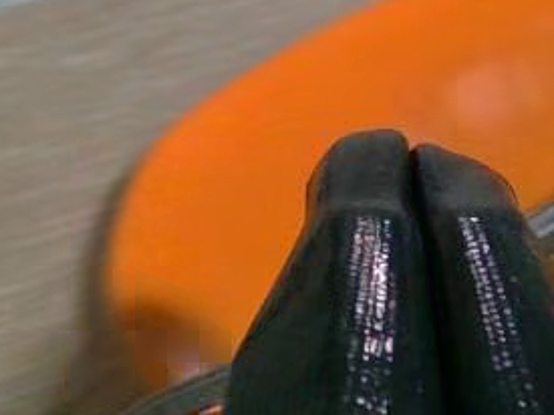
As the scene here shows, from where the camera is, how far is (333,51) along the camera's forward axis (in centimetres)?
23.4

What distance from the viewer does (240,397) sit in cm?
7.0

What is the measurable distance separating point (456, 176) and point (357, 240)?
17mm

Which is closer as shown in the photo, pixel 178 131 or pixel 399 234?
pixel 399 234

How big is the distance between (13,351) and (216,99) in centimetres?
8.1

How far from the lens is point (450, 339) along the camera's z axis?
6.7cm

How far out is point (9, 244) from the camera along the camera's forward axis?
0.21m

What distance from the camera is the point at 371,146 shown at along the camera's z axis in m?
0.10

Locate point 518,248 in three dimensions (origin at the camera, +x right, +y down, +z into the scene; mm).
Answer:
(22, 4, 73)

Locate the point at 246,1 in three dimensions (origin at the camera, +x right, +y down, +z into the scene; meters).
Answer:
(-0.011, -0.074, 0.289)

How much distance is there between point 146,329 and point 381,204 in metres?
0.10

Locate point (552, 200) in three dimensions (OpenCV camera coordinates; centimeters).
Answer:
(6.1, -0.1, 17.8)

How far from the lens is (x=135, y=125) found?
0.796 feet

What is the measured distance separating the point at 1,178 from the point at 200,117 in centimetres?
6.3

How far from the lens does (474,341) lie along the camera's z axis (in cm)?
6.5

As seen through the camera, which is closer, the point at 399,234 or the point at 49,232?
the point at 399,234

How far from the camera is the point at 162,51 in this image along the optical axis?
0.895 ft

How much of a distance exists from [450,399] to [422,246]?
0.054 feet

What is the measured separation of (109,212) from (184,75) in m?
0.06

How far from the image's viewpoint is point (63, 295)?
0.644ft
